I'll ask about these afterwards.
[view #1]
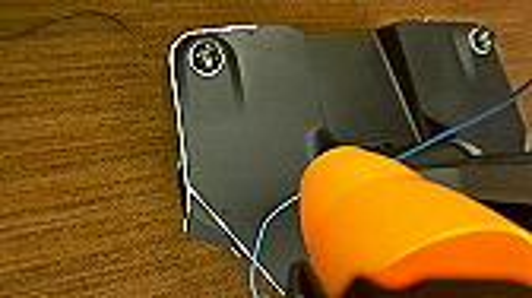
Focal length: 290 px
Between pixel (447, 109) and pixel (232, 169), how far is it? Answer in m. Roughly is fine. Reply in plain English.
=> Roughly 0.41 meters in a straight line.
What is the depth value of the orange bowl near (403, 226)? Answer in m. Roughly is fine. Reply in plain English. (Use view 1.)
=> Somewhere near 0.12 meters.
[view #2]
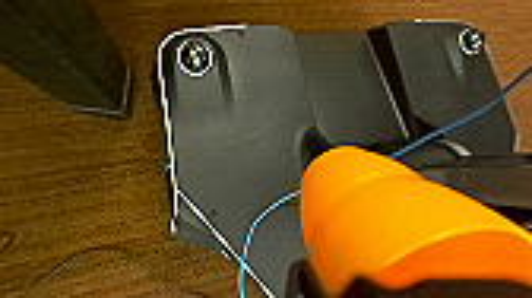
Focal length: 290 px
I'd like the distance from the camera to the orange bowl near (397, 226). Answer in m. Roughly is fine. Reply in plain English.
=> Looks like 0.12 meters.
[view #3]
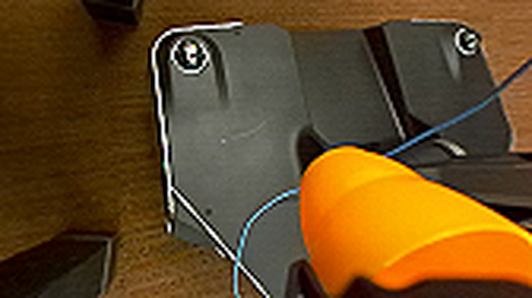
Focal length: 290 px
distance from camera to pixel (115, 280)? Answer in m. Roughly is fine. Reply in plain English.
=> About 0.64 meters.
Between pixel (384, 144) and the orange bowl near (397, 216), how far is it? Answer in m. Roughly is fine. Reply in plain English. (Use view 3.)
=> Roughly 0.43 meters.
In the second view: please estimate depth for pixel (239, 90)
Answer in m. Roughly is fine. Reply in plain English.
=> It's about 0.44 meters away.
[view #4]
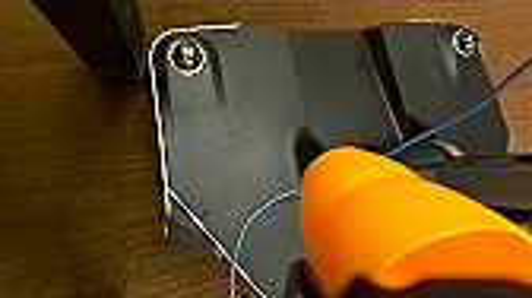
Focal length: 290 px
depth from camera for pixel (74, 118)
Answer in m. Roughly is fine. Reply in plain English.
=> 0.61 meters, roughly.
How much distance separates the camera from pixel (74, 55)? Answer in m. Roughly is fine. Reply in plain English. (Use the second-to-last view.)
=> 0.65 meters from the camera.
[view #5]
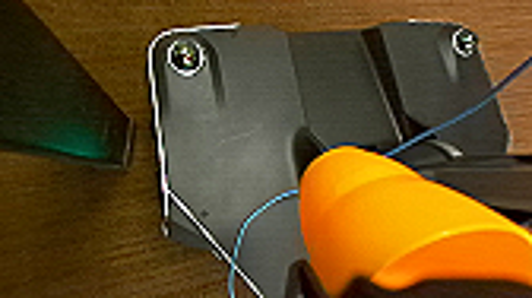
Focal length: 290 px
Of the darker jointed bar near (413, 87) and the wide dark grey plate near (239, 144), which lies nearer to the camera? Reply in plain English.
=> The wide dark grey plate is nearer.
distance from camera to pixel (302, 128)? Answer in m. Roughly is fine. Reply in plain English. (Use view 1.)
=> 0.45 meters or so.
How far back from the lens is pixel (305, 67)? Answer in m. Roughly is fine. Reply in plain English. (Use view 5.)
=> Looks like 0.53 meters.
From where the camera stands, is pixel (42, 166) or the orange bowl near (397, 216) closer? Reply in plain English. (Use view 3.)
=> The orange bowl near (397, 216), I think.
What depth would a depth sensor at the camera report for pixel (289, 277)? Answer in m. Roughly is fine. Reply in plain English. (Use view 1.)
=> About 0.11 meters from the camera.
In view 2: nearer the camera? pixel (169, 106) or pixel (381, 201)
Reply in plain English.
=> The nearer one is pixel (381, 201).
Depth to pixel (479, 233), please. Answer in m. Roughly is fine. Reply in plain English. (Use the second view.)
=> Looks like 0.12 meters.
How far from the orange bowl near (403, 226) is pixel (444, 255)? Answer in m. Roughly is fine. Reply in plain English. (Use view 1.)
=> About 0.03 meters, straight-line.
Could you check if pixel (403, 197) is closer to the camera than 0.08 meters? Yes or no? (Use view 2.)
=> no
